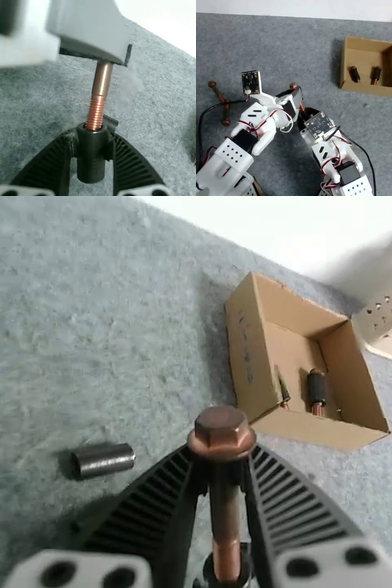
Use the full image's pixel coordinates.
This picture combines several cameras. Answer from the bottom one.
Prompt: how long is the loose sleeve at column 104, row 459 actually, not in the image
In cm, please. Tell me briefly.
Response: Probably 3.5 cm.

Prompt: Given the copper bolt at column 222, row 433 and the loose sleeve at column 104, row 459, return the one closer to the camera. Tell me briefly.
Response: Going with the copper bolt.

